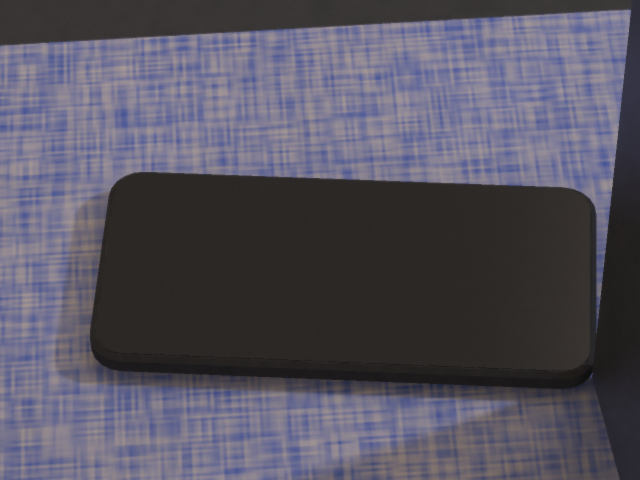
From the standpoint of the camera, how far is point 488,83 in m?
0.910

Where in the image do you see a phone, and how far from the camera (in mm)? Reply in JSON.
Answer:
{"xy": [347, 280], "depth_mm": 851}

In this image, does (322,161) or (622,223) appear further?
(322,161)

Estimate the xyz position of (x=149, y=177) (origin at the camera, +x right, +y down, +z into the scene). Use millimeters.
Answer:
(-54, -20, 877)

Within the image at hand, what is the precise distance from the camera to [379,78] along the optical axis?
0.912 metres

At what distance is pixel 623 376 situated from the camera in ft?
2.580

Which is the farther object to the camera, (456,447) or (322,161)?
(322,161)

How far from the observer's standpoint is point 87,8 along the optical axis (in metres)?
1.793

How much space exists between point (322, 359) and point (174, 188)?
0.082 meters

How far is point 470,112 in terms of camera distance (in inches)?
35.53

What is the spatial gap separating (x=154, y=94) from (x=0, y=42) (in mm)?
883

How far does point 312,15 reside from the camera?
70.32 inches

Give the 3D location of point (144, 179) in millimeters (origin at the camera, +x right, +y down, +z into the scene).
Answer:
(-56, -19, 877)

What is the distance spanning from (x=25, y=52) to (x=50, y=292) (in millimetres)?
101

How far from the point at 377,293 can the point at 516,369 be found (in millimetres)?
50

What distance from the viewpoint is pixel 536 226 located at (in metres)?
0.862

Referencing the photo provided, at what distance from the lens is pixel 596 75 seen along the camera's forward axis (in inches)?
35.89
